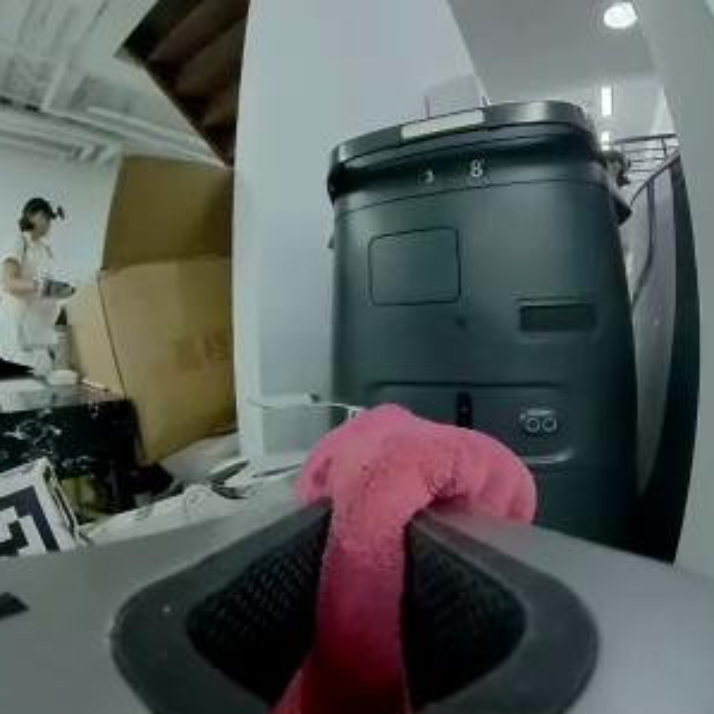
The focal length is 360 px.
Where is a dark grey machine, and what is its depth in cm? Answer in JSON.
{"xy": [485, 311], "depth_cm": 53.4}
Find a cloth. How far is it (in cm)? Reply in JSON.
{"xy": [373, 550], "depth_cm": 9.5}
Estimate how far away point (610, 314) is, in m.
0.481
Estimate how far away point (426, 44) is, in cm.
176.1
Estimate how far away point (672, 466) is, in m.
0.552
